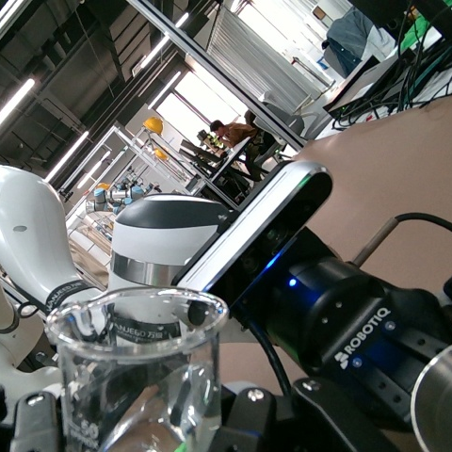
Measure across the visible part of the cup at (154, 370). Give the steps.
Real span ≈ 4.3 cm
Edge pixels: (61, 370), (217, 370)
Span in the image = 217 - 61 = 156 px
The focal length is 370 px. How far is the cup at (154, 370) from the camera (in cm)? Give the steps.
Depth = focal length × real span / span in the image = 370 × 4.3 / 156 = 10.2 cm
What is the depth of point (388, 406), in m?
0.172
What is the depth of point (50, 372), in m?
0.751
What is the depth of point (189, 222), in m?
0.291
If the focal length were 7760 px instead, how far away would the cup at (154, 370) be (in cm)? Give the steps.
Depth = focal length × real span / span in the image = 7760 × 4.3 / 156 = 213.9 cm
